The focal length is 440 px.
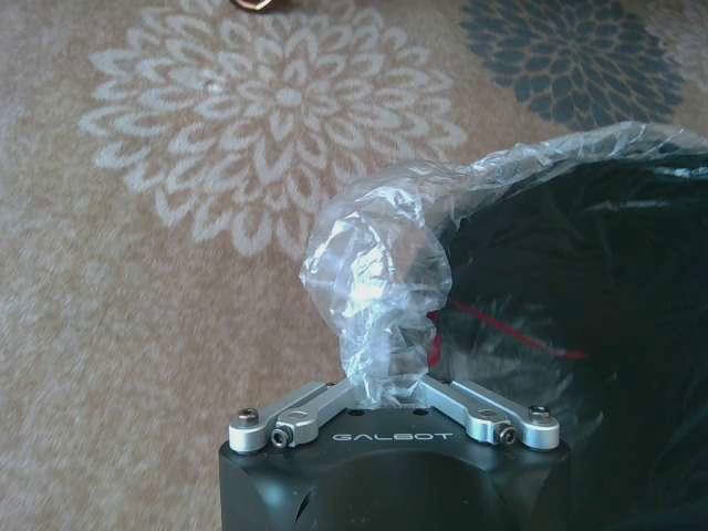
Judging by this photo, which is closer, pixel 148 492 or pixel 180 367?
pixel 148 492

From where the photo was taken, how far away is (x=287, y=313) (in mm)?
419

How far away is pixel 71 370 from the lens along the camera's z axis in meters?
0.364

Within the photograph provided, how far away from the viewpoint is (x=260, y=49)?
56.0cm

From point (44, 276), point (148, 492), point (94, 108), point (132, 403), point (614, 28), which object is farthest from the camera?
point (614, 28)

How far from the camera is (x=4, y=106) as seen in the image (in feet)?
1.496

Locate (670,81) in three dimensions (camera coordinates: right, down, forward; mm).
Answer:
(505, -305, 696)

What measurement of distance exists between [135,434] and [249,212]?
0.757 ft

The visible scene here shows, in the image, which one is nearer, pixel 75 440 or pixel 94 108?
pixel 75 440

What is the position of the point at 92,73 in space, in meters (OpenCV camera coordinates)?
(-0.302, -0.226, 0.495)

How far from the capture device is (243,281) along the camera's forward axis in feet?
1.393

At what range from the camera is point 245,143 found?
19.42 inches

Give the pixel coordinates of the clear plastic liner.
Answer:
[376, 277]

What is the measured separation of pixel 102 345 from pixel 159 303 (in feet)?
0.191

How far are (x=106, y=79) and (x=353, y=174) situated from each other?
303mm

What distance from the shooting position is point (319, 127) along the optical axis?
0.522 m

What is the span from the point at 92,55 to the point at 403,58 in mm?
388

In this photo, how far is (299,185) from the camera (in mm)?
483
